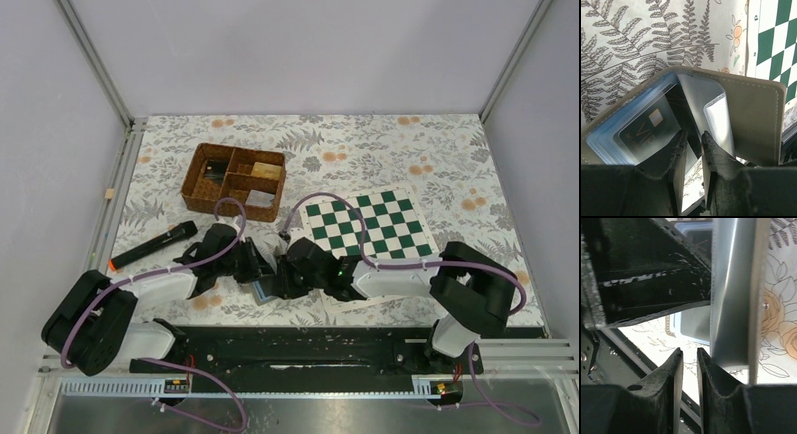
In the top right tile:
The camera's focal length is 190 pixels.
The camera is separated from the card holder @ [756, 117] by 13.3 cm.
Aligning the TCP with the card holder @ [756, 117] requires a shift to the right.
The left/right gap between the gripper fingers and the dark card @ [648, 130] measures 3.2 cm left.
